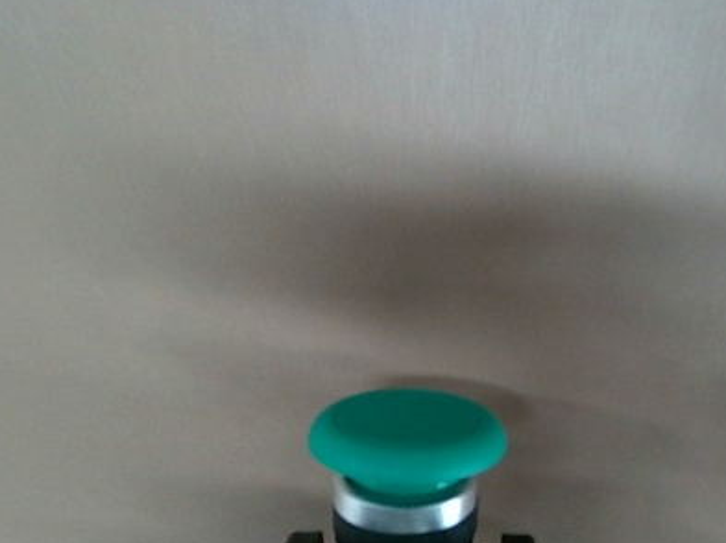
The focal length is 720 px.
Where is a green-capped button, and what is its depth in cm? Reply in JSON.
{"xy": [403, 444], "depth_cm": 14.3}
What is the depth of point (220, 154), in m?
0.17
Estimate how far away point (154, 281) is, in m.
0.18
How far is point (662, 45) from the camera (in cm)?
15.4
